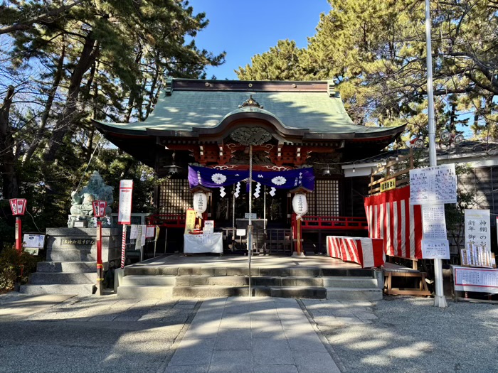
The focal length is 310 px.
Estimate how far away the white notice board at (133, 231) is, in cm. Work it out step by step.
Edges: (134, 224), (133, 239)
Real span ≈ 36.6 cm
Apparent span = √((134 − 133)² + (239 − 224)²) = 15 px
Depth = focal length × real span / apparent span = 310 × 36.6 / 15 = 756.4 cm
